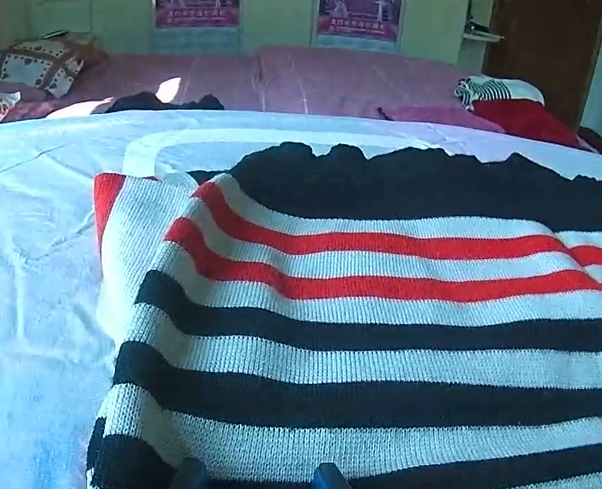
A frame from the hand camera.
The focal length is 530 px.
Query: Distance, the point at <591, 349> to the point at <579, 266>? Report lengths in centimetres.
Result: 5.9
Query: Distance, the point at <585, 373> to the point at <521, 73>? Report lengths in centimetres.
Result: 334.6
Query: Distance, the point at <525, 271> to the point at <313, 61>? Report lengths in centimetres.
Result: 160.0
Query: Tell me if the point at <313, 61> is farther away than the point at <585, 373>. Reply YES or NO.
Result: YES
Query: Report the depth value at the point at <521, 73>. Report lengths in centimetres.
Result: 307.2
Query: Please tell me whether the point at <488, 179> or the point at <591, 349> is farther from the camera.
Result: point at <488, 179>
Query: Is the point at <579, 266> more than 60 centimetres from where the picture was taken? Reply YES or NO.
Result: NO
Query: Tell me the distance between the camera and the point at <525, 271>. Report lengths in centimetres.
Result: 24.9
